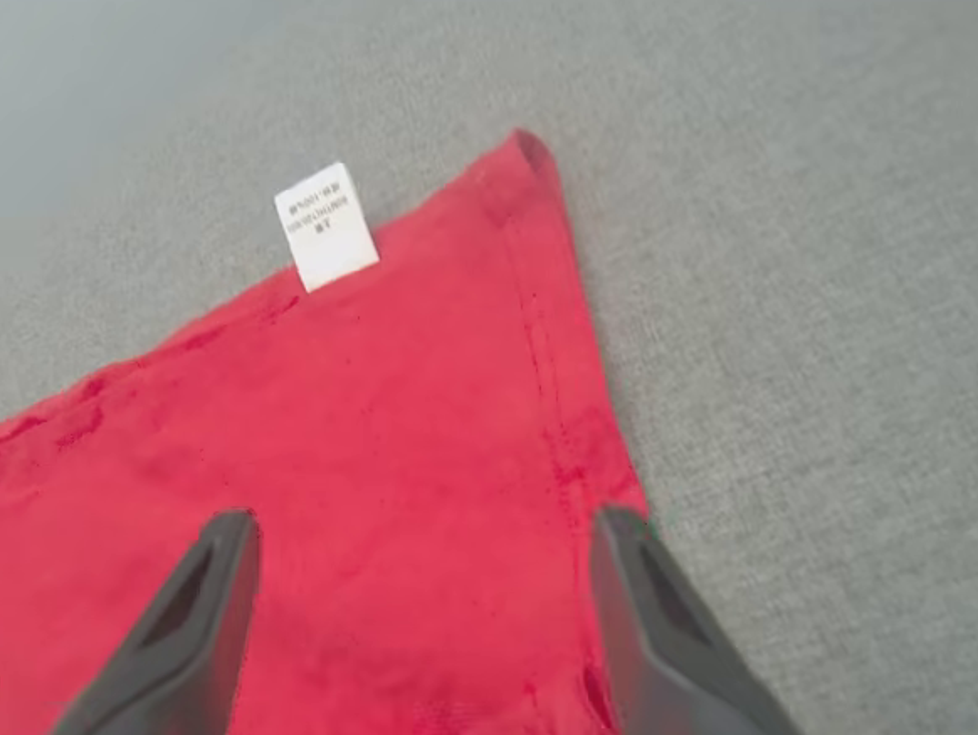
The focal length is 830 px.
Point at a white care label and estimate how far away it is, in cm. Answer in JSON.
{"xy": [320, 209], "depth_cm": 24.2}
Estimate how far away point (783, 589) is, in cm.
16.1
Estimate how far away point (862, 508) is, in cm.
15.9
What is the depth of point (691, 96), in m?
0.216
